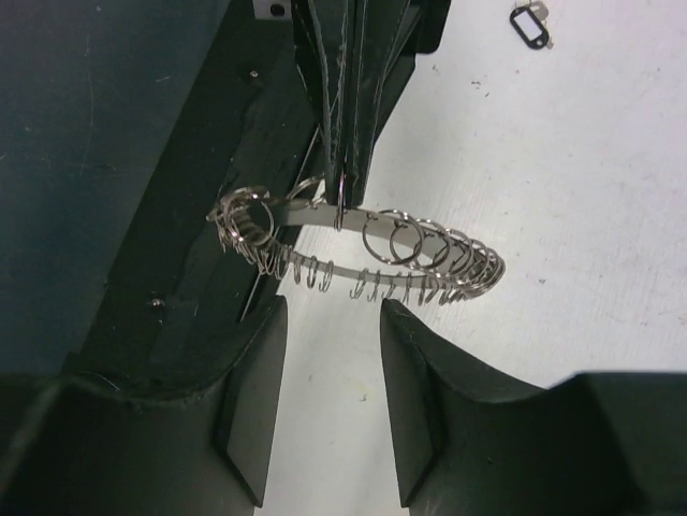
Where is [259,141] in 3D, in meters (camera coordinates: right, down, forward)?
(-0.080, -0.112, 0.413)

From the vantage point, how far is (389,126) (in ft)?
1.34

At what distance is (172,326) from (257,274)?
9.1cm

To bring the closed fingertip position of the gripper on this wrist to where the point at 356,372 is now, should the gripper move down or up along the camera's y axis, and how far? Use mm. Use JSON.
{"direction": "down", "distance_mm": 83}

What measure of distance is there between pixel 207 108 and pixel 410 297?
0.893 ft

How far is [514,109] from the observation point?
405mm

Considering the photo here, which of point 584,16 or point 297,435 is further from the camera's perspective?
point 584,16

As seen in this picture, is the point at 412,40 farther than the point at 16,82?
No

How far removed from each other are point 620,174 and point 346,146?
1.204 feet

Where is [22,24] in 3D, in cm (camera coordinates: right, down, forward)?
(-34.2, -24.9, 44.9)

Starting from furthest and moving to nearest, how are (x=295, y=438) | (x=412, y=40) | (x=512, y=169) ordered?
(x=512, y=169) → (x=295, y=438) → (x=412, y=40)

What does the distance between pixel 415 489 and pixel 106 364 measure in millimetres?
380

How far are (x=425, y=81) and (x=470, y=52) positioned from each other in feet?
0.18

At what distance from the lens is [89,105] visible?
1.405ft

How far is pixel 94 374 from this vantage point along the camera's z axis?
0.38 meters

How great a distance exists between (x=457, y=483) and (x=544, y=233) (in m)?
0.36

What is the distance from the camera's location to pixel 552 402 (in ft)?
0.13

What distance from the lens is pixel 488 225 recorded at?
0.39 meters

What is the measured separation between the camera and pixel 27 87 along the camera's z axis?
436 mm

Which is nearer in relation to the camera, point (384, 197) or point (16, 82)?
point (384, 197)

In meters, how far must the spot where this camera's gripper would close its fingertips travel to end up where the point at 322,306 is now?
0.24

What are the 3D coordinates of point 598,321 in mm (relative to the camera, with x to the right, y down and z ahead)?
(226, 57, 368)

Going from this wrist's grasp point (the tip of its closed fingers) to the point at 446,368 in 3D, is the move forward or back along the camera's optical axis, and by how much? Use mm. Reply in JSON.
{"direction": "back", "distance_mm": 64}

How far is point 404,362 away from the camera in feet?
0.32

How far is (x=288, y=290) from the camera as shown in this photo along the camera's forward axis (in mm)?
388

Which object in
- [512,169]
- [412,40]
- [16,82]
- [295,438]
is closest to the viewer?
[412,40]

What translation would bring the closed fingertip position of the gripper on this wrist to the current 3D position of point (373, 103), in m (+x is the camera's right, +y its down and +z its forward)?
(0.013, -0.065, -0.022)
